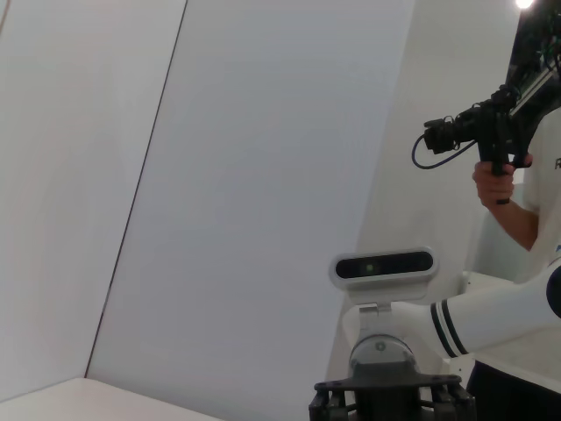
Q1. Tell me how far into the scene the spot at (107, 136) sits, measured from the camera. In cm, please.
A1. Estimated at 78.9 centimetres.

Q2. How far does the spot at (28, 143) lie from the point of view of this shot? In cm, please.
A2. Around 62.5 centimetres.

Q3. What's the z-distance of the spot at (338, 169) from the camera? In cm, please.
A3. I'd say 89.6 centimetres.

